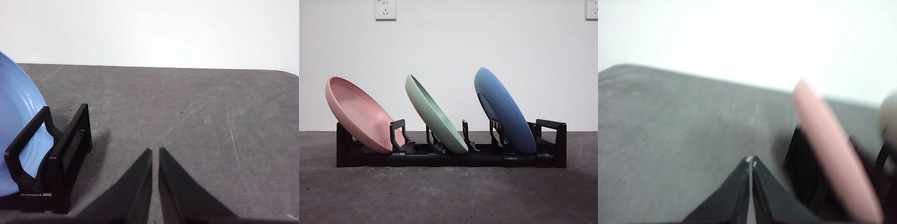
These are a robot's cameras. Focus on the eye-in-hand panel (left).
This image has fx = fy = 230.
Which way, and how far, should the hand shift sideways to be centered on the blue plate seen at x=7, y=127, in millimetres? Close to 195 millimetres to the left.
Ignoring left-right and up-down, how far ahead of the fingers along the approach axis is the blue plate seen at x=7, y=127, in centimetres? About 17.1 centimetres, forward only.
